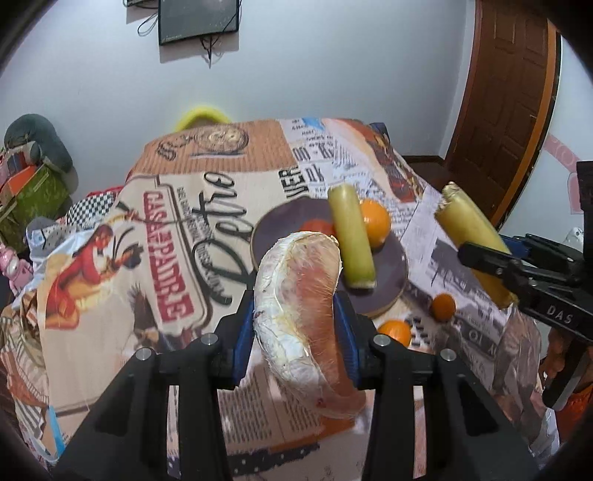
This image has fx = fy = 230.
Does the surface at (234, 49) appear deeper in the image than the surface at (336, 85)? No.
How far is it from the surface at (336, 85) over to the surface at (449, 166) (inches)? 56.1
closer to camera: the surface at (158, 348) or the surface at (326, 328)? surface at (326, 328)
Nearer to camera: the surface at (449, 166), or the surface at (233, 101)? surface at (233, 101)
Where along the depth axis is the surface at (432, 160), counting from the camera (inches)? 74.2
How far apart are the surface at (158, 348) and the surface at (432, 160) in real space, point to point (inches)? 95.7
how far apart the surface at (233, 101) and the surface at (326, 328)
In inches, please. 50.7
